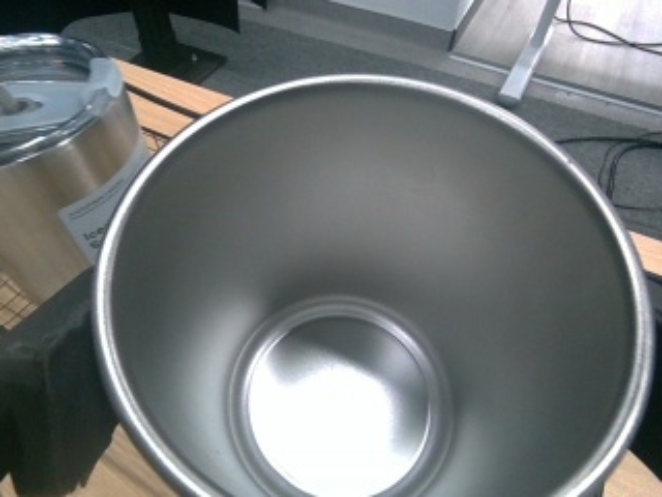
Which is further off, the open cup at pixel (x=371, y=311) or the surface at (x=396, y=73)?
The surface at (x=396, y=73).
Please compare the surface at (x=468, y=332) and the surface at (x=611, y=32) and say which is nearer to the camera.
The surface at (x=468, y=332).
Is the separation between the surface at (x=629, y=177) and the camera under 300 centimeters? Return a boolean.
True
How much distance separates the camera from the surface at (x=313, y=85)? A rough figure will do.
8 centimeters.
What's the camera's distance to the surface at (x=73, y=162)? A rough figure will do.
16 centimeters.
